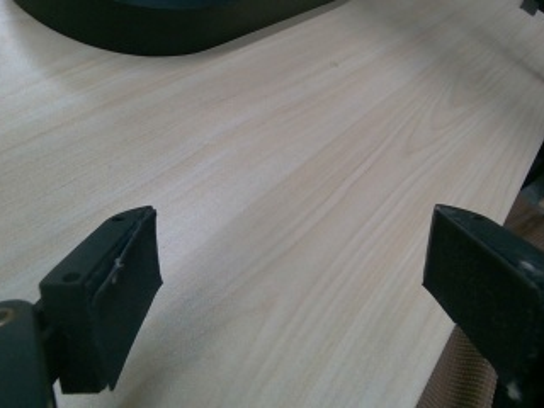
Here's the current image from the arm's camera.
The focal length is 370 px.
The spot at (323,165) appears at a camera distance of 21 cm.
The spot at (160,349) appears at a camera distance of 13 cm.
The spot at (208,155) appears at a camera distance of 18 cm.
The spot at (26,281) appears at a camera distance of 13 cm.
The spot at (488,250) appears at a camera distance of 7 cm.
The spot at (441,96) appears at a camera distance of 29 cm.
